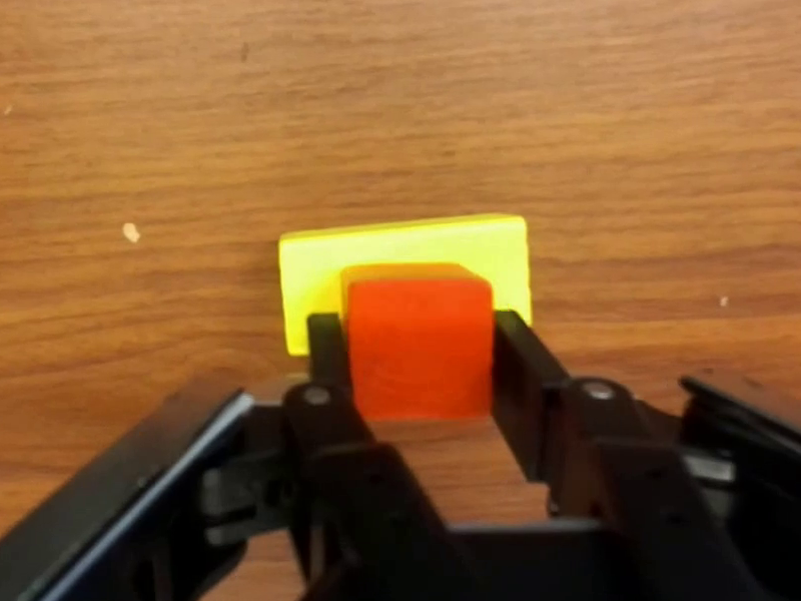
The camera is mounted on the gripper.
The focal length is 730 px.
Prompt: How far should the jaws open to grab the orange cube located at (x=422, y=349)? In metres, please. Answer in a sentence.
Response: A grasp on the orange cube located at (x=422, y=349) requires a jaw opening of about 0.031m.

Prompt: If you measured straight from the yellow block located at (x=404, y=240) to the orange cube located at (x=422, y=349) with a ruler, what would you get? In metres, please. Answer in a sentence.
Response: A straight line from the yellow block located at (x=404, y=240) to the orange cube located at (x=422, y=349) would be 0.031m long.

